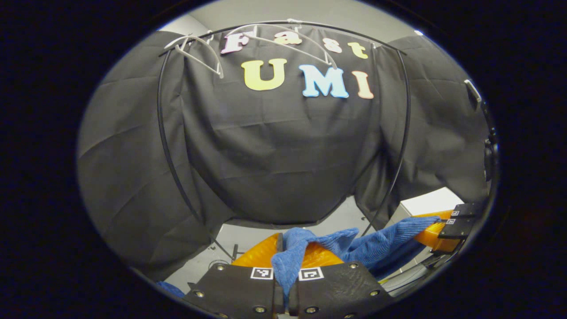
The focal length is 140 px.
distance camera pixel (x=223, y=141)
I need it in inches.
about 34.7 inches
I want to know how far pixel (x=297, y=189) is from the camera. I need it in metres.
about 1.032 metres
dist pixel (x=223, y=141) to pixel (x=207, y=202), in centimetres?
about 61.0 centimetres
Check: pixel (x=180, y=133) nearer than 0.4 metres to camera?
no
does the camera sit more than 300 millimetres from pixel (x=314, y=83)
yes
